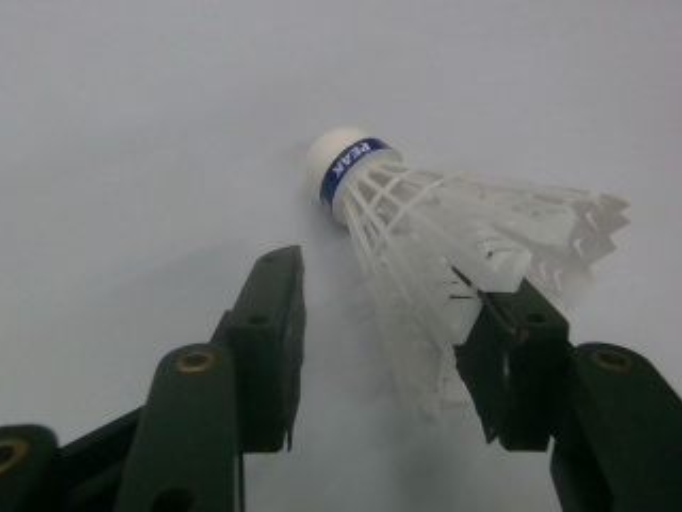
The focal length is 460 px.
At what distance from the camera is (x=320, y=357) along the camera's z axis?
4.92 inches

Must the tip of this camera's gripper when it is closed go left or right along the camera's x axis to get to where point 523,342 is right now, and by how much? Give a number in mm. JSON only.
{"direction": "right", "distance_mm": 20}

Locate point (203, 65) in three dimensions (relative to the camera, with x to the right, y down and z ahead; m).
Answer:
(-0.049, -0.068, 0.164)

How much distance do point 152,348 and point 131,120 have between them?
77 mm

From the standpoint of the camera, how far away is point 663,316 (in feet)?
0.486

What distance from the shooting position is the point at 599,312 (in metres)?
0.145

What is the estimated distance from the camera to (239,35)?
0.570 feet

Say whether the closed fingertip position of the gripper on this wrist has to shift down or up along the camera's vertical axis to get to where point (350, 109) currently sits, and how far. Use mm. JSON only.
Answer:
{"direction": "up", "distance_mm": 60}

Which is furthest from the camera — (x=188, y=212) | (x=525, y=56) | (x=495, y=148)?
(x=525, y=56)

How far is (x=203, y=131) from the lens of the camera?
0.152m

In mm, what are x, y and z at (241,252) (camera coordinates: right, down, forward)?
(-29, -1, 135)

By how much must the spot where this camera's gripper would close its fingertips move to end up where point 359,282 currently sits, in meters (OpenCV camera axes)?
(-0.002, 0.000, 0.023)

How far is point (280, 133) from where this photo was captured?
156 mm

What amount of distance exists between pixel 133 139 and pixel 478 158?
0.117 meters

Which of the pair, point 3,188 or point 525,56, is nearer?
point 3,188

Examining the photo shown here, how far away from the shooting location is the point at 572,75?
7.65 inches

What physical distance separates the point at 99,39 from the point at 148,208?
7.3cm

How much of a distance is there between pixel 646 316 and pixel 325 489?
0.113m

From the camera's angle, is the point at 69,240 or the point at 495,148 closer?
the point at 69,240

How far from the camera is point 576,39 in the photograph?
20.6cm

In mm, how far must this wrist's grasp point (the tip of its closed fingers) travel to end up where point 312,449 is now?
43

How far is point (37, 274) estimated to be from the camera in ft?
0.403

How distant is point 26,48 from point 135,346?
0.377 feet

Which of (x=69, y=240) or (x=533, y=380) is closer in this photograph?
(x=533, y=380)

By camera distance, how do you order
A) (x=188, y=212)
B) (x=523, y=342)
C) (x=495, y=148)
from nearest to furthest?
(x=523, y=342) → (x=188, y=212) → (x=495, y=148)

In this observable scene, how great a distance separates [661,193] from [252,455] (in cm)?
16.9

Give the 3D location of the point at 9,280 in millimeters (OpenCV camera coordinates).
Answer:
(-89, 7, 121)
